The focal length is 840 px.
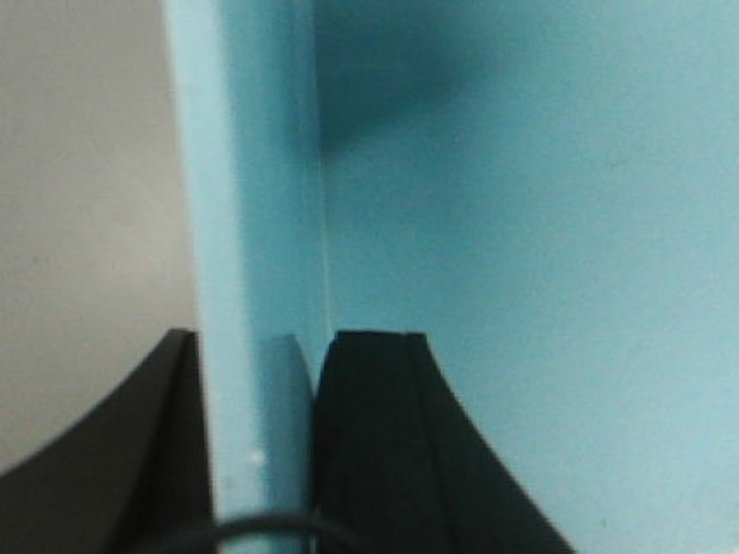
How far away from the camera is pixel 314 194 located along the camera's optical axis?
18.1 centimetres

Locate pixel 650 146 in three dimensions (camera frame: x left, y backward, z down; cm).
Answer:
(-5.7, -17.9, -2.7)

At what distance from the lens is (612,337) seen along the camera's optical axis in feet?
0.626

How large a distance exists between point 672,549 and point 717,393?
39 millimetres

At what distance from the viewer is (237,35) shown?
0.084 metres

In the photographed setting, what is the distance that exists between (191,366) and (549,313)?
107mm

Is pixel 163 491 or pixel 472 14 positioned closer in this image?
pixel 163 491

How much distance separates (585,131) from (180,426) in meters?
0.117

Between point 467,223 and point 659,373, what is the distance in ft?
0.170

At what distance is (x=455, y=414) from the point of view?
3.83 inches

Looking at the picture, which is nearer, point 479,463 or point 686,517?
point 479,463

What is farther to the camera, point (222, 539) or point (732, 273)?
point (732, 273)

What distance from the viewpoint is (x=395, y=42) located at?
7.05 inches

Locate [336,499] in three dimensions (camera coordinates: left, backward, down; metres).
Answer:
(0.003, -0.079, 0.020)

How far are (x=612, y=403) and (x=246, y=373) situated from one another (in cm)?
13.6

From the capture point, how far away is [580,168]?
180 mm

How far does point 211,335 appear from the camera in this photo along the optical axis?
3.11 inches

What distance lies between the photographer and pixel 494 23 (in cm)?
17.3

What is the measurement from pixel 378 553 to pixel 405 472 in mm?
13

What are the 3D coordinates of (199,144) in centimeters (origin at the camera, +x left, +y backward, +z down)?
(1.6, -7.6, -1.2)

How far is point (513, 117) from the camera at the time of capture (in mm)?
178
